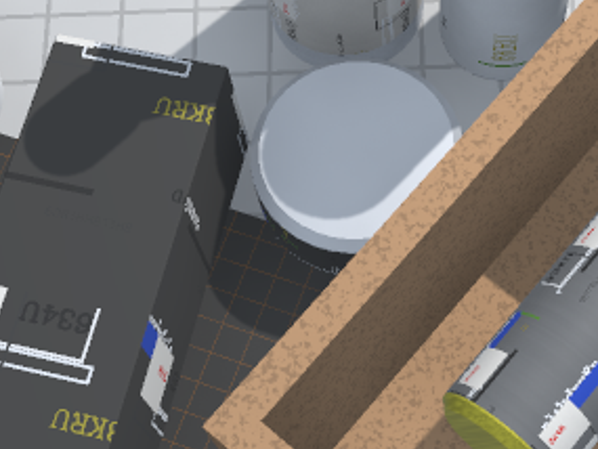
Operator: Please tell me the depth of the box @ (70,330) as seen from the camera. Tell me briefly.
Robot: Around 46.1 cm.
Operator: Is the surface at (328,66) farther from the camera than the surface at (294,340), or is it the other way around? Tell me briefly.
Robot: The surface at (328,66) is the farther one.
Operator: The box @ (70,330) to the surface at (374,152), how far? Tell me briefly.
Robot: 13.7 cm
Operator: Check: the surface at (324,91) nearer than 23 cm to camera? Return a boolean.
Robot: False
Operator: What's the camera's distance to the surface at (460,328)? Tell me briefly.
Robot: It's roughly 51.5 cm from the lens.
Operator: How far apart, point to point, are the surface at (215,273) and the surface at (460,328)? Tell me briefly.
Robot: Roughly 10.3 cm in a straight line.
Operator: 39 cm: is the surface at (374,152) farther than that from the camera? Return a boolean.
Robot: True
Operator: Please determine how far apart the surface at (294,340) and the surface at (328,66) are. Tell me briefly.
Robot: ~16.4 cm
